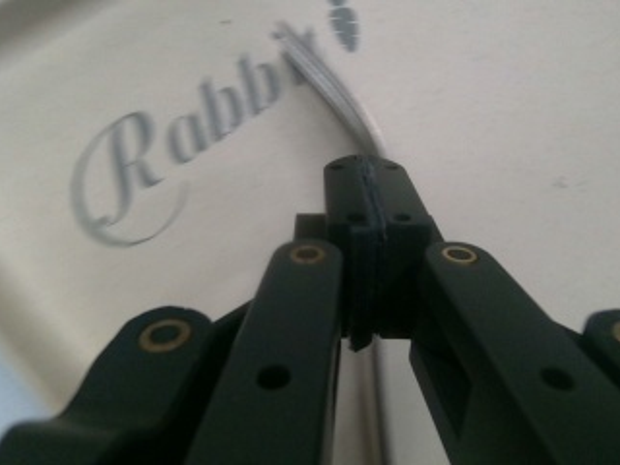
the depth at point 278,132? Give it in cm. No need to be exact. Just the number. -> 12
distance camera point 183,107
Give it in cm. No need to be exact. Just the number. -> 12
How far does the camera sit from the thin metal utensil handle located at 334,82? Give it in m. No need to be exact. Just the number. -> 0.13
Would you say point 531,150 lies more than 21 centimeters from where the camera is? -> no
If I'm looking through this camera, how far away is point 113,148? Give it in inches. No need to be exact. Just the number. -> 5
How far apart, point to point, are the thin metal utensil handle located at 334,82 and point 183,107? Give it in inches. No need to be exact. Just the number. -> 2
